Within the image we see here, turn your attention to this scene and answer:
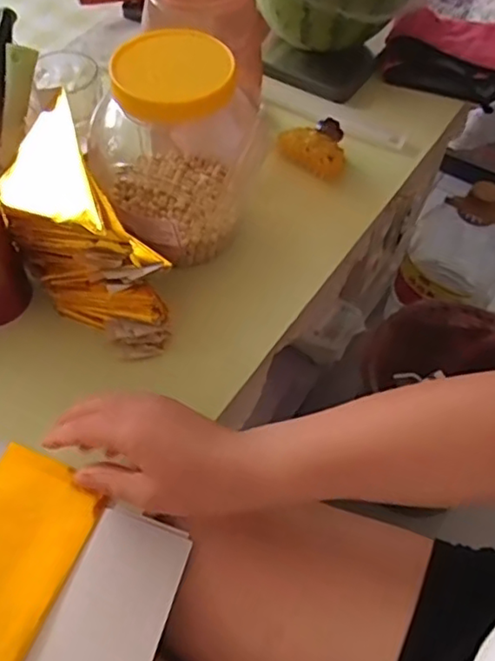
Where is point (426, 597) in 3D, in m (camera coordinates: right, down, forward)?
(0.134, 0.198, 0.491)

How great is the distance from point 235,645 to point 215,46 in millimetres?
441

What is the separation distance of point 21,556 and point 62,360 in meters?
0.167

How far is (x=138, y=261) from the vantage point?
48.9 cm

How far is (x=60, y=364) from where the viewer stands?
0.546 m

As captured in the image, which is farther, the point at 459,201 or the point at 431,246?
the point at 431,246

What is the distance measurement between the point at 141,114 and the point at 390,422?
11.04 inches

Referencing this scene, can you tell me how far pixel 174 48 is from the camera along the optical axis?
1.562 feet

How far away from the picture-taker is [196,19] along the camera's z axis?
527mm

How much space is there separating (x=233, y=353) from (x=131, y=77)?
260 mm

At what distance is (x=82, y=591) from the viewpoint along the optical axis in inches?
16.49

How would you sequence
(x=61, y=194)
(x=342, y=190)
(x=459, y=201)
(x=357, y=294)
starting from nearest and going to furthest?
(x=61, y=194), (x=342, y=190), (x=459, y=201), (x=357, y=294)

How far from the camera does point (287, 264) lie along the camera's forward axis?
61.2 cm

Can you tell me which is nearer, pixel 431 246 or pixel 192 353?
pixel 192 353

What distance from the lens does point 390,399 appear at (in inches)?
16.59

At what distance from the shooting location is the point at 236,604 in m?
0.452

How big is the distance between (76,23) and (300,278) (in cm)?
50.6

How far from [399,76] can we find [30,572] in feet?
2.183

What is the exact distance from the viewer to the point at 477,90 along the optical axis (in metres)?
0.751

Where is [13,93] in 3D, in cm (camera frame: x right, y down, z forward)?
(-21.3, -21.6, 54.5)

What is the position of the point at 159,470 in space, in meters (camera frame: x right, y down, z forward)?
(-0.057, 0.089, 0.407)

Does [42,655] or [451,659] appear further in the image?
[451,659]

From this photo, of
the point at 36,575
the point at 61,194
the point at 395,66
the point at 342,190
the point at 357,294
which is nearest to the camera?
the point at 36,575
